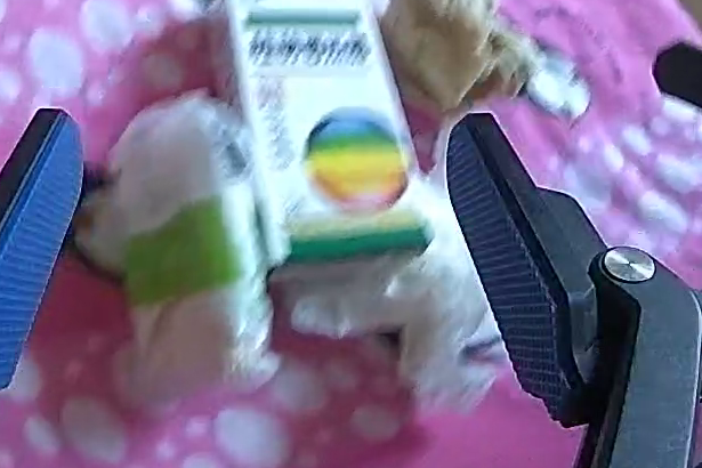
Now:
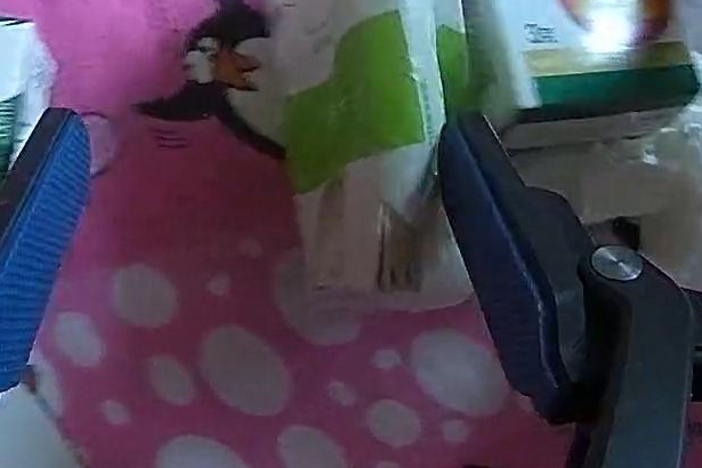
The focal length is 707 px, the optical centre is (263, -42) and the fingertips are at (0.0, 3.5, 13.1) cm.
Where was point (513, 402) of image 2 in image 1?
[292, 459]
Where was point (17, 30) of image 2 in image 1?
out of view
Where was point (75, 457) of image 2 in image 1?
out of view
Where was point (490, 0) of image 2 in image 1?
[259, 184]
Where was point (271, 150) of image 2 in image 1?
[112, 276]
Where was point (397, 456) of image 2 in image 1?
out of view
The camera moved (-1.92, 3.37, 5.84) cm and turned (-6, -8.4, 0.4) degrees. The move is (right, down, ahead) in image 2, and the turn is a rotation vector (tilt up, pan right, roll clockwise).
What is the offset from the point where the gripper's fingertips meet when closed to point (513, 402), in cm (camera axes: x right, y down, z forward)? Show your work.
Match in image 1: (292, 459)
Lens distortion: too large to triangulate
Estimated depth ≈ 13.0 cm
Right of the camera ≈ 5.7 cm
Down from the camera ≈ 10.1 cm
Offset = (right, down, depth) - fingertips = (5.7, 10.1, 13.0) - (0.0, 3.5, 13.1) = (5.7, 6.6, -0.1) cm
Would closing now pinch that exact spot? no
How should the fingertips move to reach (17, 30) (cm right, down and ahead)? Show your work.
Match in image 1: out of view, so can't triangulate
Estimated depth ≈ 12.4 cm
Right of the camera ≈ -4.5 cm
Down from the camera ≈ 1.3 cm
Offset = (right, down, depth) - fingertips = (-4.5, 1.3, 12.4) - (0.0, 3.5, 13.1) = (-4.5, -2.2, -0.7) cm
Would closing now pinch that exact spot? no
